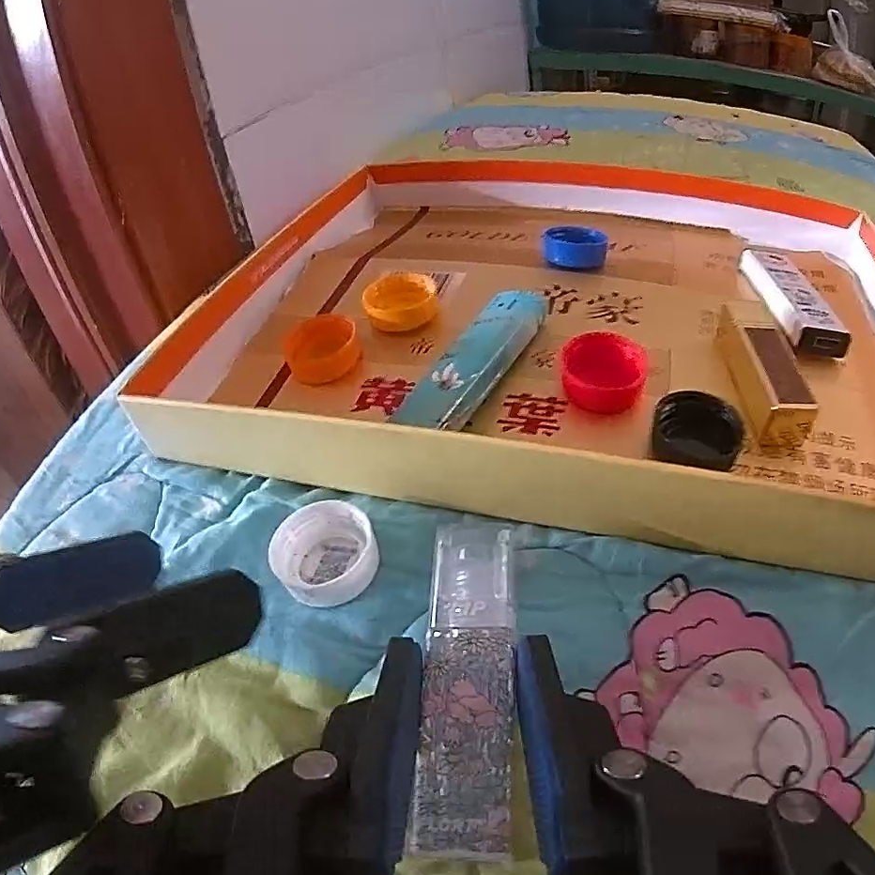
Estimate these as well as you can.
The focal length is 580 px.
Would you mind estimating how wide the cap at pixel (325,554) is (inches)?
1.2 inches
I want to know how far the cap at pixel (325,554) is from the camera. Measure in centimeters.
16.5 centimeters
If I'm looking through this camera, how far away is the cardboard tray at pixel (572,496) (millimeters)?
150 millimeters
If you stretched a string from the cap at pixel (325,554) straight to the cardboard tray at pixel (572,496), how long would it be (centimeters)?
7.3 centimeters
